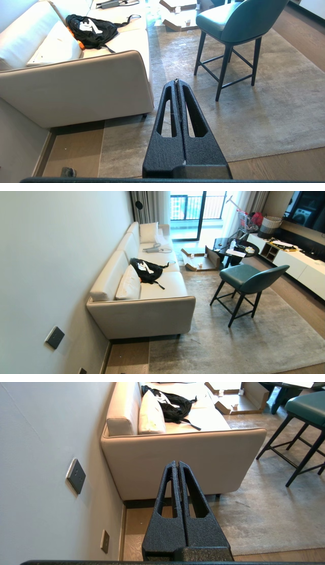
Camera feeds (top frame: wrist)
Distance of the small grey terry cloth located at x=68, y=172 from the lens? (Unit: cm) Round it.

106 centimetres

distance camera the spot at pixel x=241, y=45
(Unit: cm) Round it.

184 centimetres

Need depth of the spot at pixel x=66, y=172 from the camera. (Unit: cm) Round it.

106 centimetres

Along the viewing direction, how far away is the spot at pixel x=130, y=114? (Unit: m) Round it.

1.20 metres

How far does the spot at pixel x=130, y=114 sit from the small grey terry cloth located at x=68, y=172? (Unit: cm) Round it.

54 centimetres

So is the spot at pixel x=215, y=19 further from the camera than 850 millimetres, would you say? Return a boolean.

true

